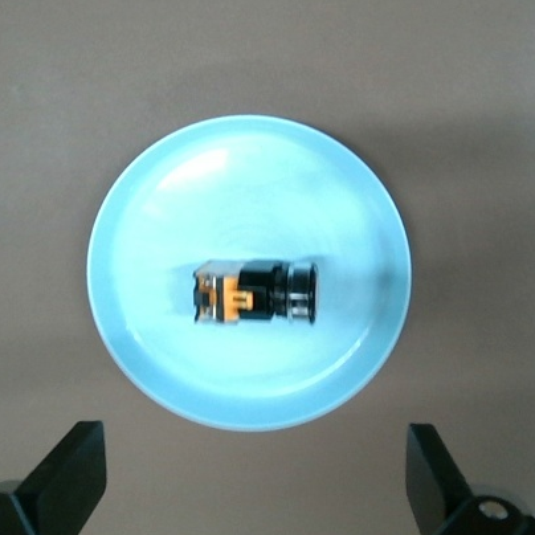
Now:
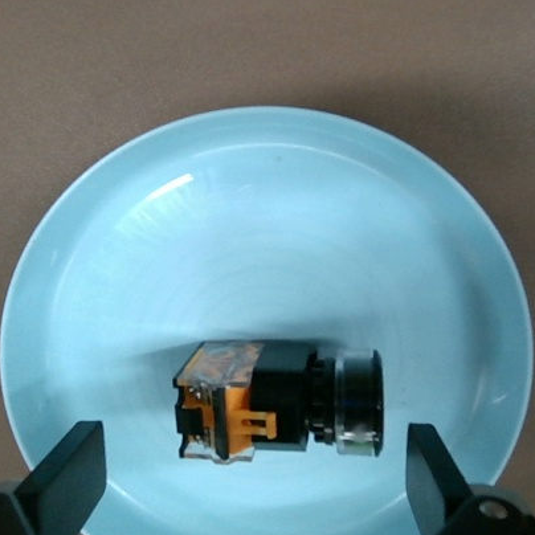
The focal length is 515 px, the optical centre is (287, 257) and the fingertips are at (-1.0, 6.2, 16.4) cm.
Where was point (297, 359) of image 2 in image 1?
[267, 265]
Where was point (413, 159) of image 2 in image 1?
[344, 153]
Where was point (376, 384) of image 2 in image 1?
[311, 281]
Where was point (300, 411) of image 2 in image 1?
[267, 295]
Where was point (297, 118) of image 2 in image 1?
[273, 123]
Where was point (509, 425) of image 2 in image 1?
[398, 318]
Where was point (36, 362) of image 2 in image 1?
[108, 268]
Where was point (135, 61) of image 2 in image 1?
[177, 85]
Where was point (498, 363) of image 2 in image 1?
[393, 281]
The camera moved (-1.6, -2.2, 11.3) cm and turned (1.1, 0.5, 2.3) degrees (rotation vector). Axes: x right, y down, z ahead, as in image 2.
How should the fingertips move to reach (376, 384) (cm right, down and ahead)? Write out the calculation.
Match in image 1: (311, 281)
Lens distortion: small
With the camera's turn undone = (311, 281) rotated by (-1.1, -0.5, -2.3) degrees = (308, 290)
Shift in y = 290 - 384 = -94 px
Pixels from centre = 290 - 257 = 33 px
Depth = (focal length * move down - pixels from centre * move ahead) / shift = (515 * (-2.2) - 33 * 11.3) / (-94) = (-1133 - 372.9) / (-94) = -1505.9 / (-94) = 16.0 cm
Right of the camera = (x - centre x) * depth / focal length = (376 - 287) * 16.0 / 515 = 2.8 cm
Down from the camera = (y - centre y) * depth / focal length = (384 - 257) * 16.0 / 515 = 3.9 cm
From the fingertips = (right, down, depth) - fingertips = (2.8, 3.9, 16.0) - (-1.0, 6.2, 16.4) = (3.8, -2.3, -0.4) cm
If I closed now, would that point be between the fingertips? no
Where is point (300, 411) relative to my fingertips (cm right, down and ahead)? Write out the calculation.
Match in image 1: (267, 295)
Lens distortion: small
With the camera's turn undone = (267, 295) rotated by (-1.1, -0.5, -2.3) degrees = (264, 306)
Shift in y = 306 - 411 = -105 px
Pixels from centre = 306 - 257 = 49 px
Depth = (focal length * move down - pixels from centre * move ahead) / shift = (515 * (-2.2) - 49 * 11.3) / (-105) = (-1133 - 553.7) / (-105) = -1686.7 / (-105) = 16.1 cm
Right of the camera = (x - centre x) * depth / focal length = (300 - 287) * 16.1 / 515 = 0.4 cm
Down from the camera = (y - centre y) * depth / focal length = (411 - 257) * 16.1 / 515 = 4.8 cm
From the fingertips = (right, down, depth) - fingertips = (0.4, 4.8, 16.1) - (-1.0, 6.2, 16.4) = (1.4, -1.4, -0.3) cm
If I closed now, would that point be between the fingertips? maybe
